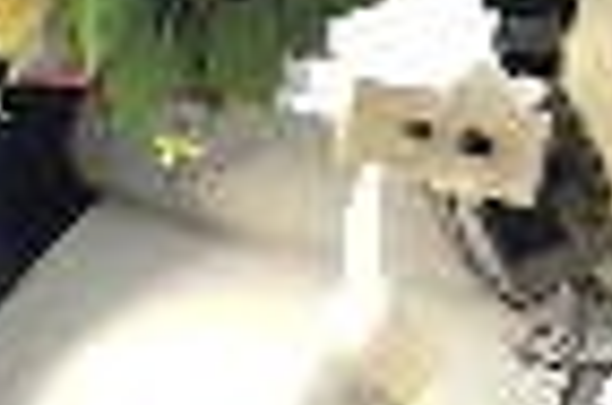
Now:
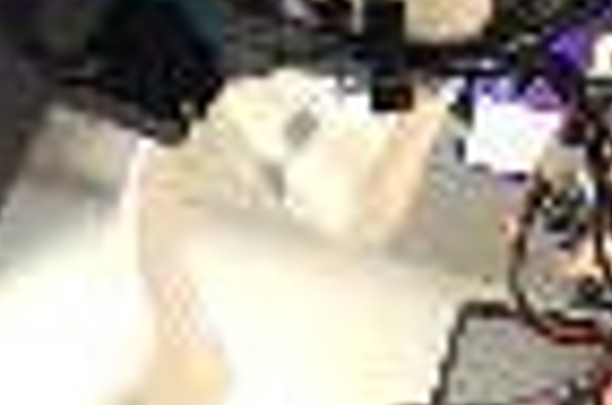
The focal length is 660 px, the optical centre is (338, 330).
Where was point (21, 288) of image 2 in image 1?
[154, 317]
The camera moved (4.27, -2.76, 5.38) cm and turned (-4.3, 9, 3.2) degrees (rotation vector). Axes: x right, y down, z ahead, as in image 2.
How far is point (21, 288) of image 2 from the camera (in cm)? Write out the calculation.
Match in image 1: (154, 317)
Lens distortion: too large to triangulate
Depth by eye: about 262.4 cm
